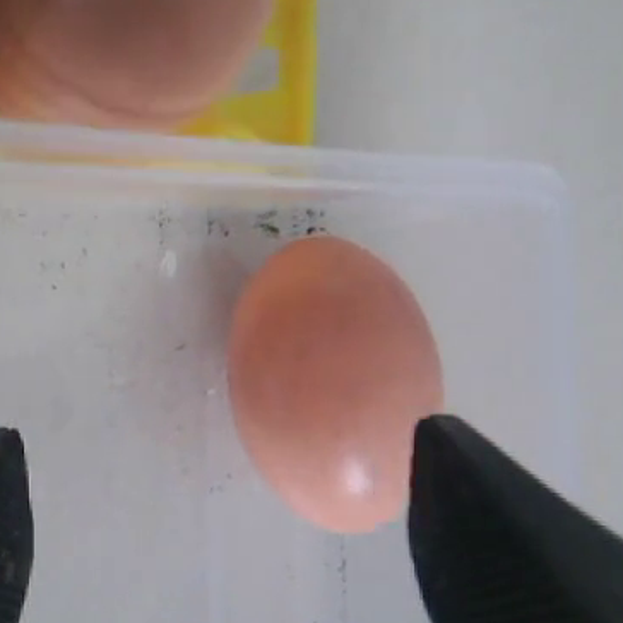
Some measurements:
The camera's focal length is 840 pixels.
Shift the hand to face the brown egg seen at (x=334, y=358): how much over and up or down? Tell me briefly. The offset is 21 millimetres to the right and 3 millimetres up.
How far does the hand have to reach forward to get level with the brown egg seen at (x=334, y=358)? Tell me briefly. Around 33 millimetres to go.
